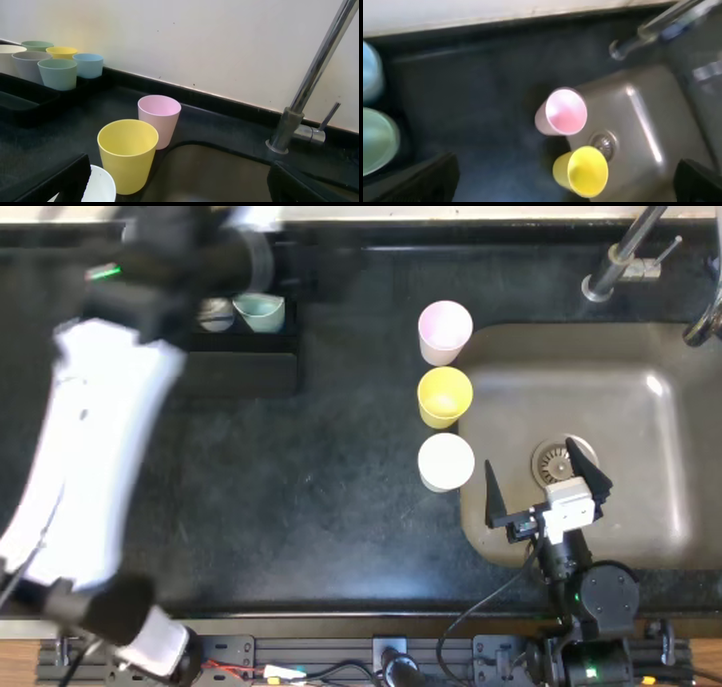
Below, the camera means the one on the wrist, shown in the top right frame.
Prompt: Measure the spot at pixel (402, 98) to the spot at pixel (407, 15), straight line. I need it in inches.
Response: 5.1

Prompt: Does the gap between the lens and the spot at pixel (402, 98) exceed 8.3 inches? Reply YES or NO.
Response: YES

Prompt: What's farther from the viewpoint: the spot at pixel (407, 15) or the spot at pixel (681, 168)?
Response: spot at pixel (407, 15)

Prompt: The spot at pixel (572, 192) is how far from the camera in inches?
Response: 16.6

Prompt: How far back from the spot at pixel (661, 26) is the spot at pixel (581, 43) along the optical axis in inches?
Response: 4.0

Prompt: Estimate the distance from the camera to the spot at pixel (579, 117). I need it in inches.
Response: 15.0

